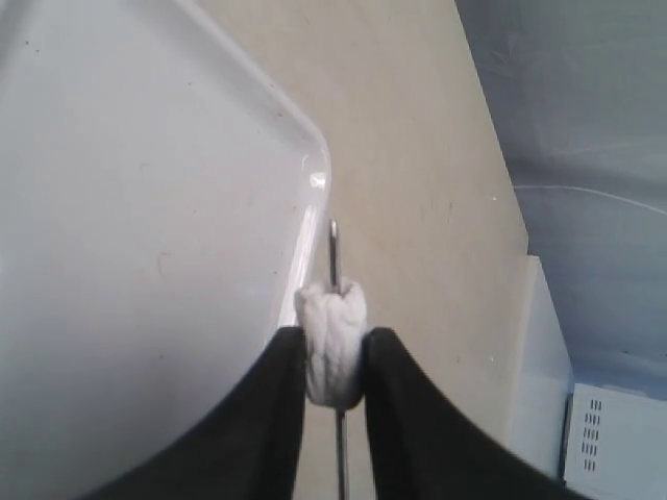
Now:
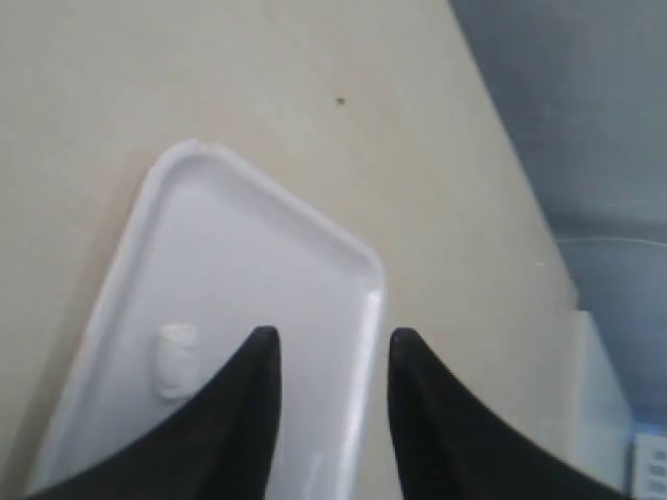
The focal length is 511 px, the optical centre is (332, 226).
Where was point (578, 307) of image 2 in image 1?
[528, 252]
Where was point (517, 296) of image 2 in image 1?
[471, 226]
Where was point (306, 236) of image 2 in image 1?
[239, 89]
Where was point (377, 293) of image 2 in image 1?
[321, 176]
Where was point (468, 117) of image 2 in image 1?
[434, 22]
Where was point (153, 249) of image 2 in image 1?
[25, 38]
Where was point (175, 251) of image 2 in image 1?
[57, 51]
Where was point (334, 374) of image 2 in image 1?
[266, 255]
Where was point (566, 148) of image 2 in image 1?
[531, 84]
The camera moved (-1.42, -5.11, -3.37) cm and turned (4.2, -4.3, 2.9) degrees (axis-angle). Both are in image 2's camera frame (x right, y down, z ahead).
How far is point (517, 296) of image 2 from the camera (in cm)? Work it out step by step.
In image 1: (471, 226)
Lens distortion: small
Without the rotation = (471, 226) rotated by (-4.2, 4.3, -2.9) degrees = (514, 256)
Shift in y = 256 - 296 = -40 px
Pixels from centre = 256 - 226 = 30 px
Depth = (focal length × move down - pixels from centre × move ahead) / shift = (511 × (-5.11) - 30 × (-3.37)) / (-40) = (-2611.21 - (-101.1)) / (-40) = -2510.11 / (-40) = 62.8 cm
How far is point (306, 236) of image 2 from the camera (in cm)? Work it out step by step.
In image 1: (239, 89)
Lens distortion: small
Without the rotation = (239, 89) rotated by (-4.2, 4.3, -2.9) degrees = (274, 133)
Shift in y = 133 - 236 = -103 px
Pixels from centre = 133 - 226 = -93 px
Depth = (focal length × move down - pixels from centre × move ahead) / shift = (511 × (-5.11) - (-93) × (-3.37)) / (-103) = (-2611.21 - 313.41) / (-103) = -2924.62 / (-103) = 28.4 cm
